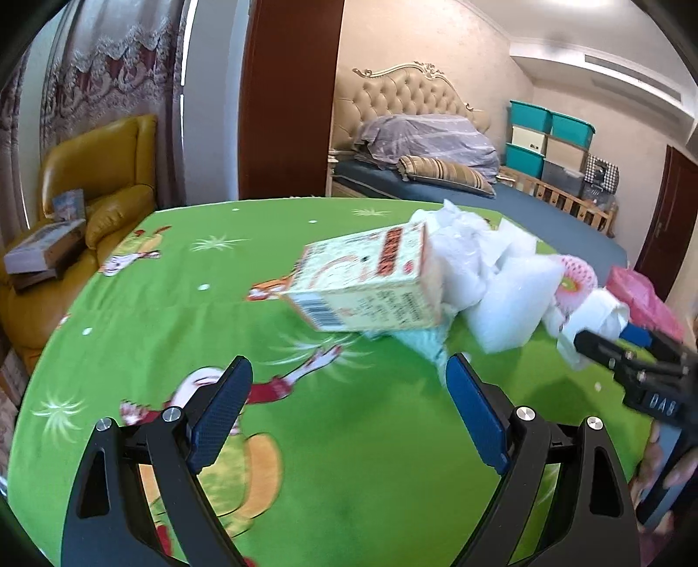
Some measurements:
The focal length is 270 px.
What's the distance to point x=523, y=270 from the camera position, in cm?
~17.1 cm

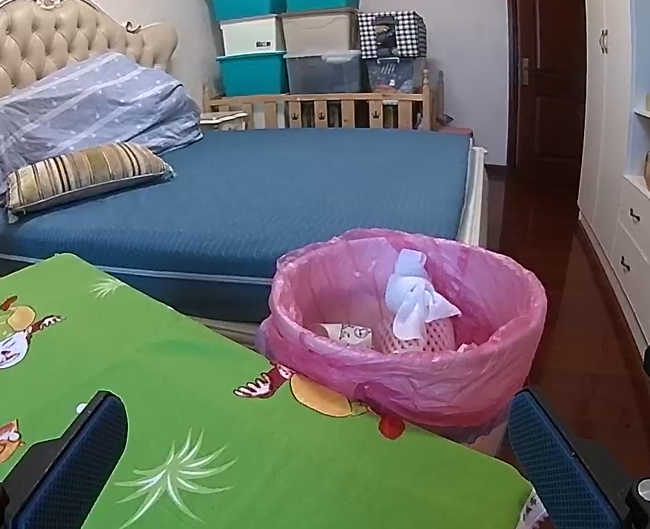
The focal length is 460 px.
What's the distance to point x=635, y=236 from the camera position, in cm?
~149.3 cm

